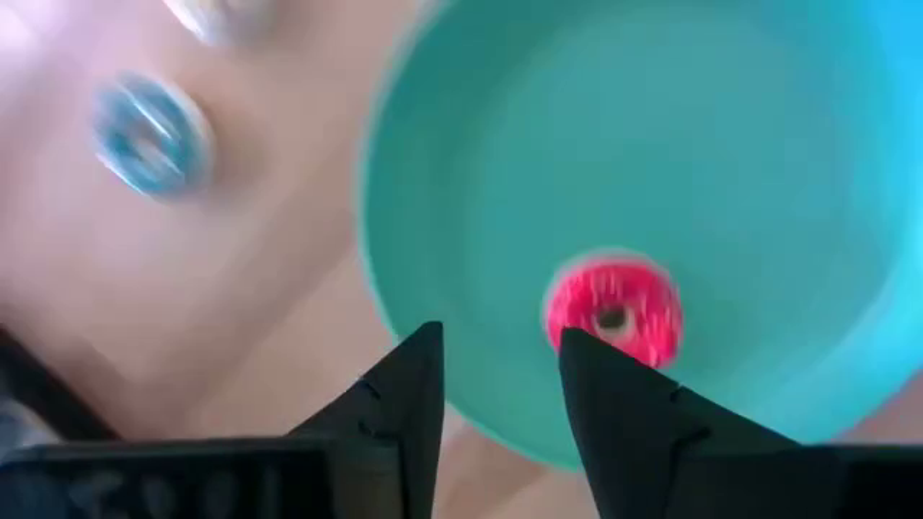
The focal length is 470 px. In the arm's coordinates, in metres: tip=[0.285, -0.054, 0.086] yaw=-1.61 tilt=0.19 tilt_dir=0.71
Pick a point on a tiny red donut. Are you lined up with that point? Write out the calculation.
Tiny red donut: at (613, 313)
Where the gripper would land: (518, 264)
Gap right in the image ~ 0.038 m
Gap up in the image ~ -0.016 m
Image right, in the arm's axes = (cos(yaw), sin(yaw)) = (cos(-1.61), sin(-1.61)) = (-0.039, -0.999)
Image up, in the arm's axes = (-sin(yaw), cos(yaw)) = (0.999, -0.039)
Move = gap right * image right + gap up * image up = 0.038 * (-0.039, -0.999) + (-0.016) * (0.999, -0.039) = (-0.017, -0.037) m
New position = tip + move = (0.285, -0.054) + (-0.017, -0.037) = (0.268, -0.091) m
Length of the move = sqrt((-0.017)**2 + (-0.037)**2) = 0.041 m
Lined up (within 0.02 m)? 0.041 >= 0.02, so no
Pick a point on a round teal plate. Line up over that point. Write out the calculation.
Round teal plate: at (750, 172)
Where the gripper would land: (518, 264)
Gap right in the image ~ 0.088 m
Gap up in the image ~ 0.038 m
Image right, in the arm's axes = (cos(yaw), sin(yaw)) = (cos(-1.61), sin(-1.61)) = (-0.039, -0.999)
Image up, in the arm's axes = (-sin(yaw), cos(yaw)) = (0.999, -0.039)
Move = gap right * image right + gap up * image up = 0.088 * (-0.039, -0.999) + 0.038 * (0.999, -0.039) = (0.035, -0.089) m
New position = tip + move = (0.285, -0.054) + (0.035, -0.089) = (0.320, -0.143) m
Length of the move = sqrt(0.035**2 + (-0.089)**2) = 0.096 m
Lined up before the move (within 0.02 m)? 0.096 >= 0.02, so no
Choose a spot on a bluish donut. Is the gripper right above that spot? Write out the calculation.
Bluish donut: at (150, 136)
Where the gripper would land: (518, 264)
Gap right in the image ~ -0.172 m
Gap up in the image ~ 0.055 m
Image right, in the arm's axes = (cos(yaw), sin(yaw)) = (cos(-1.61), sin(-1.61)) = (-0.039, -0.999)
Image up, in the arm's axes = (-sin(yaw), cos(yaw)) = (0.999, -0.039)
Move = gap right * image right + gap up * image up = -0.172 * (-0.039, -0.999) + 0.055 * (0.999, -0.039) = (0.062, 0.170) m
New position = tip + move = (0.285, -0.054) + (0.062, 0.170) = (0.347, 0.116) m
Length of the move = sqrt(0.062**2 + 0.170**2) = 0.181 m
Lined up (within 0.02 m)? 0.181 >= 0.02, so no
